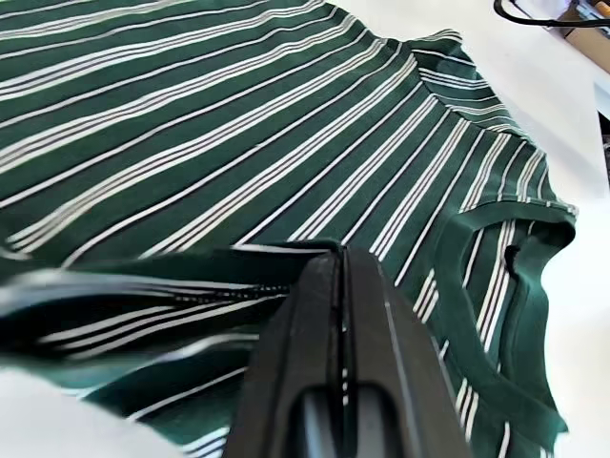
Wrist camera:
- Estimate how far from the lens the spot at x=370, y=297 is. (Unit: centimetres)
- 6.8 cm.
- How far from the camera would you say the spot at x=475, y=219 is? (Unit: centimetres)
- 19.2 cm.
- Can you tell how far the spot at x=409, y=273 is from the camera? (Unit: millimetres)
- 161 mm.
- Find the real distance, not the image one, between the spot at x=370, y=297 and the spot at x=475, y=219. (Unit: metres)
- 0.159 m.
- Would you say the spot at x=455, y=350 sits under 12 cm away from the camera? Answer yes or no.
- No.
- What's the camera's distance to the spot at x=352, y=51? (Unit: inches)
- 11.1 in.
